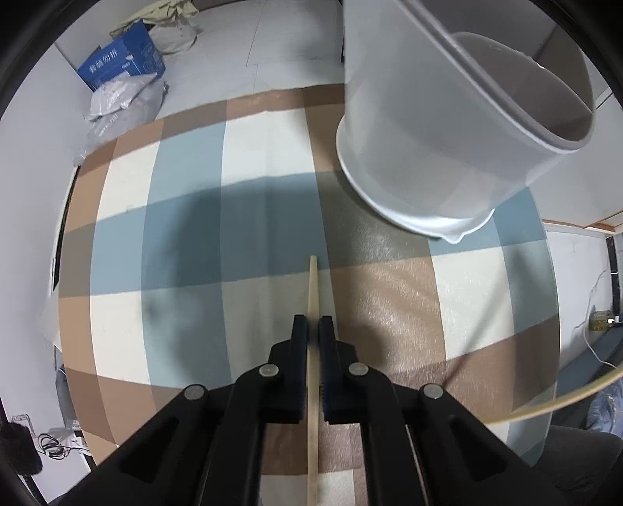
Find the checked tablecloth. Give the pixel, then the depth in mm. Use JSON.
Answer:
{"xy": [187, 241], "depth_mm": 146}

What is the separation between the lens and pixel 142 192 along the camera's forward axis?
153mm

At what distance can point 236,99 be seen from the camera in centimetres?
16.9

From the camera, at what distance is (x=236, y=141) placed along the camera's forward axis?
0.526ft

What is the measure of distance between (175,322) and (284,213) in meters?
0.101

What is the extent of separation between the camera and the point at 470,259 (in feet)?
0.470

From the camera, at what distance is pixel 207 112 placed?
0.167 metres

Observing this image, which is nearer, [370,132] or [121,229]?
[370,132]

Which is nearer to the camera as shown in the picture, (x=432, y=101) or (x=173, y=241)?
(x=432, y=101)

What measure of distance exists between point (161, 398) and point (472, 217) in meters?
0.253

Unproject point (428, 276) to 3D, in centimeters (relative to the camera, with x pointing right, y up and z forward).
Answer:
(7.6, -0.6, 14.2)

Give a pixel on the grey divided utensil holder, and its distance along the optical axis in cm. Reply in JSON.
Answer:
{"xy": [440, 129], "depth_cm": 7.2}

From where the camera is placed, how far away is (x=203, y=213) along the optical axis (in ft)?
0.492

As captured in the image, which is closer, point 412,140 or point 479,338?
point 412,140

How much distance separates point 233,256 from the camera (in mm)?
145

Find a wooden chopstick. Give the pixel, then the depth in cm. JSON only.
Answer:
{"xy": [312, 288], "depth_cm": 14.0}

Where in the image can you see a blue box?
[121,64]

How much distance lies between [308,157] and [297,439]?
7.42 inches

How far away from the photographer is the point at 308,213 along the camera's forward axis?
0.491ft

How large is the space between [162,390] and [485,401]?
23.3 centimetres

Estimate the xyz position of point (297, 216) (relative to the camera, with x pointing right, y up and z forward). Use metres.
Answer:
(-0.009, 0.033, 0.149)
